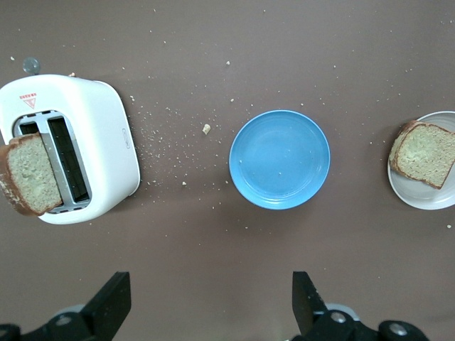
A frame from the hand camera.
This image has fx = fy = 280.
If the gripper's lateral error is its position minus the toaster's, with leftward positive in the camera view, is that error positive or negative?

Negative.

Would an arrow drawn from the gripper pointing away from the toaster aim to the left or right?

Right.

